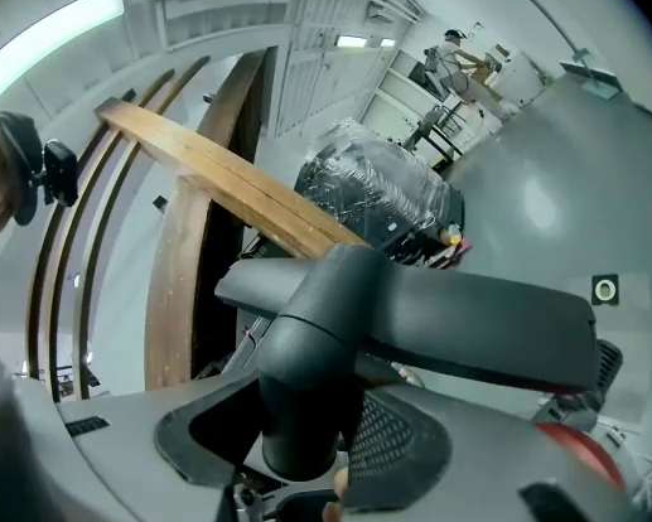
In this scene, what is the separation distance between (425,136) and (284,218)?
2.195m

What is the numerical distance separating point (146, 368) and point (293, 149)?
3968mm

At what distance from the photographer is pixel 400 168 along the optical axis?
3.460 feet

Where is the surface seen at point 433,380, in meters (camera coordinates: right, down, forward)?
(0.444, 0.468, 0.644)

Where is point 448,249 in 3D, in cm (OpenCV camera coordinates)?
(67.0, -7.2, 97.2)

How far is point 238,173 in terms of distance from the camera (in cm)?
61.4

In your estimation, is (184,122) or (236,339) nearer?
(236,339)

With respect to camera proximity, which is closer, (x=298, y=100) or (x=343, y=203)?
(x=343, y=203)

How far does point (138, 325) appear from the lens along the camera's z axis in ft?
4.509

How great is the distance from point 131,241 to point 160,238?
189.2cm

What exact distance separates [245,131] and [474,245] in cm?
176.1

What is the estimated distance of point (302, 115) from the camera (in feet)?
10.749

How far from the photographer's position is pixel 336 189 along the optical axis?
1059 mm

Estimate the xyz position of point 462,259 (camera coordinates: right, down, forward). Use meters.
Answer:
(0.744, -0.019, 0.946)

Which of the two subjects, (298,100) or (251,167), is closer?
(251,167)

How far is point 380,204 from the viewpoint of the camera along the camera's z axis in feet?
3.385

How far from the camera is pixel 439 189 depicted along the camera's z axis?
112.4cm

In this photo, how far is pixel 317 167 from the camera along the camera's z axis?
0.978 m

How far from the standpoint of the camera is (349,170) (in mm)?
990

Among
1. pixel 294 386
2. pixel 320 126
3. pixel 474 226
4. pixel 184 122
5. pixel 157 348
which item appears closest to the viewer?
pixel 294 386

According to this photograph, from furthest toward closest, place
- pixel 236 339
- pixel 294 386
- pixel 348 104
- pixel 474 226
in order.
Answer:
pixel 348 104 → pixel 236 339 → pixel 474 226 → pixel 294 386

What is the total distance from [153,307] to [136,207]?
2265mm

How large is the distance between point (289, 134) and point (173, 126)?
3408 mm
